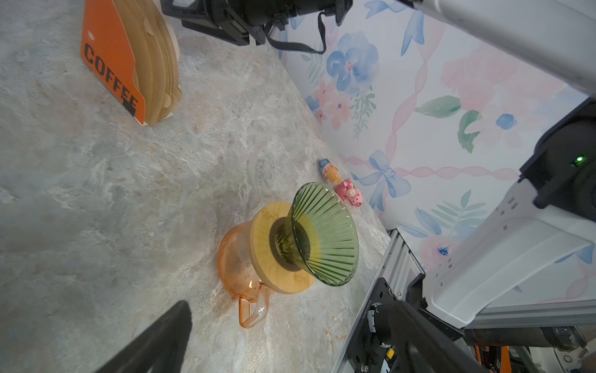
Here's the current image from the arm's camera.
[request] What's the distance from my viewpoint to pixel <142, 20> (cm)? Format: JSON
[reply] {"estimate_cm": 26.3}
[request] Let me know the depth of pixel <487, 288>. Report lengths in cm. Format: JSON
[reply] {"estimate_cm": 27.2}
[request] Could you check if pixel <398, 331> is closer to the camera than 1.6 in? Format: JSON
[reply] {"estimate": false}
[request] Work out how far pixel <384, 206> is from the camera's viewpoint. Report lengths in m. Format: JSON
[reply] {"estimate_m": 0.655}
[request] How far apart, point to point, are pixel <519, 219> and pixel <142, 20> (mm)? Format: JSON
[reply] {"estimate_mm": 491}
